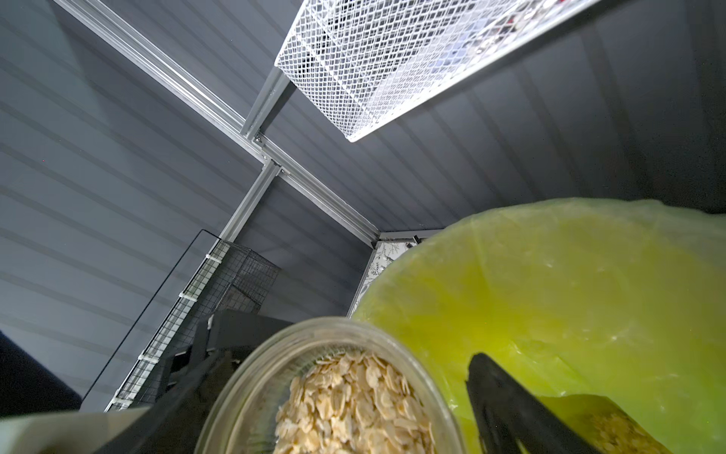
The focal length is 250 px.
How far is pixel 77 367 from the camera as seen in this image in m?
0.453

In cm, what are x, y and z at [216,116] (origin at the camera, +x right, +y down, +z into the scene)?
(-31.3, -23.0, 58.9)

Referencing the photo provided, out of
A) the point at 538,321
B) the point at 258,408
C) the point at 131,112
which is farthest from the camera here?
the point at 131,112

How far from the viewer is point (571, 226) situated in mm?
144

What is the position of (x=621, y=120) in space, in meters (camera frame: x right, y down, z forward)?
(0.283, -0.099, 0.266)

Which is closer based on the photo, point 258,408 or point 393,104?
point 258,408

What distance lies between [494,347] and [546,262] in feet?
0.257

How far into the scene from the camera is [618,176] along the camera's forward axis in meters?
0.314

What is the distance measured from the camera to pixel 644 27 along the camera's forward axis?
0.205 meters

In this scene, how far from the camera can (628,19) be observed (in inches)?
8.11

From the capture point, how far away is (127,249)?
0.503 m

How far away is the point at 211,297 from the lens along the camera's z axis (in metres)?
0.562

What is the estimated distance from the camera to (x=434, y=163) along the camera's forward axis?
44.4 centimetres

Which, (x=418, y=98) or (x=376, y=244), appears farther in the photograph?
(x=376, y=244)

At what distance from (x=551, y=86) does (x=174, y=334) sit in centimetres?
71.8

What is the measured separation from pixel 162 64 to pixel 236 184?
266 mm

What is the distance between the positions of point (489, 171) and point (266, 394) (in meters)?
0.420
